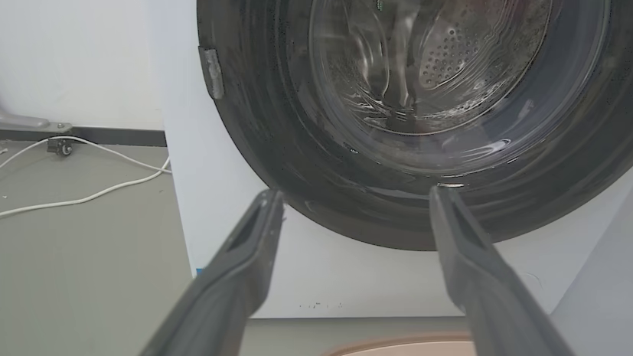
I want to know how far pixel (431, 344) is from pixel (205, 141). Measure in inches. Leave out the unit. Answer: 14.7
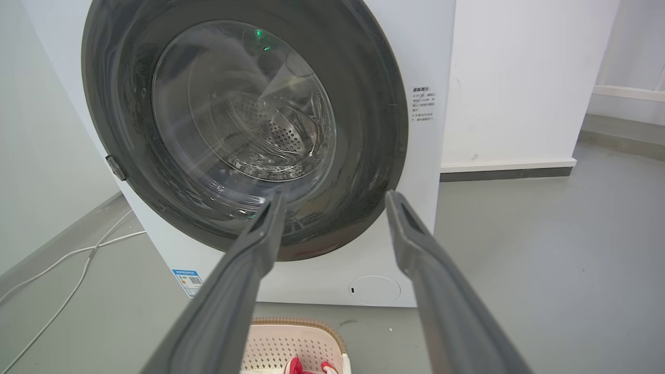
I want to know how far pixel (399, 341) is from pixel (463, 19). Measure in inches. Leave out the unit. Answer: 33.4
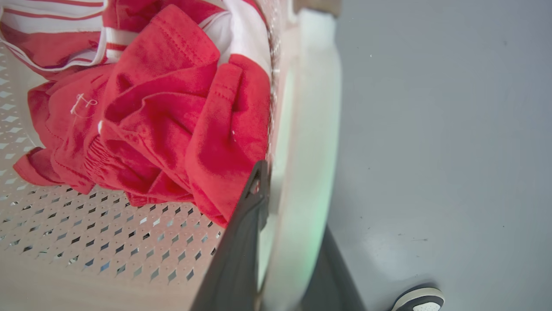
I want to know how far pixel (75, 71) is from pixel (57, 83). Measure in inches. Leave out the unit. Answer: 0.7
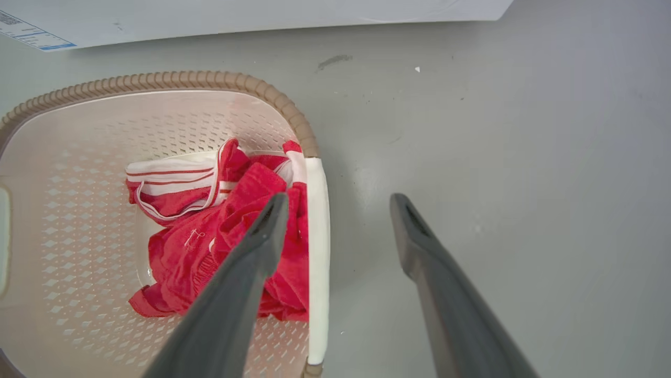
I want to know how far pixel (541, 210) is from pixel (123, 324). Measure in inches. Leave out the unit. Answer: 17.8
